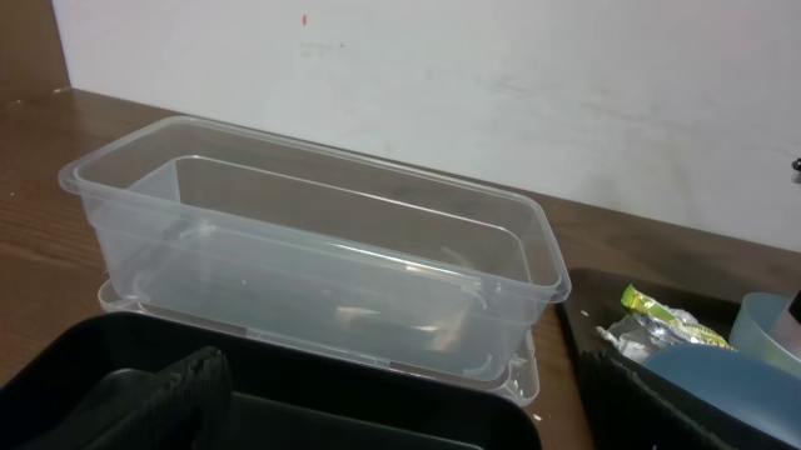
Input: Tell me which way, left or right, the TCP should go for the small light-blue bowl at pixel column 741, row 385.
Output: right
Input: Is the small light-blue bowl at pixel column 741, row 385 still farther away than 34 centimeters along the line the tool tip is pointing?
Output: no
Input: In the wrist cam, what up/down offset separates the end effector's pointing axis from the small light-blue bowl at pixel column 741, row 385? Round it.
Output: down by 17 centimeters
